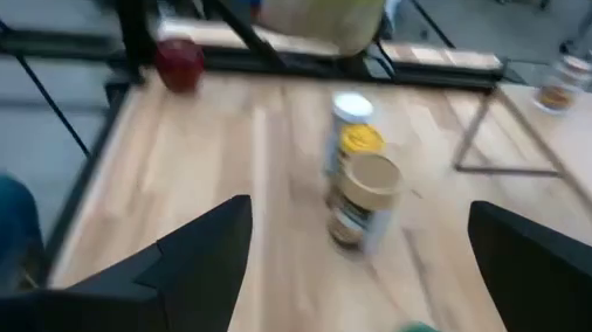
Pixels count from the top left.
To place the lid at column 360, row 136 at the jar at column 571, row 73, the robot would have to move it horizontally to the right in the image.
In image terms, the vertical direction the lid must move to reach the jar is up.
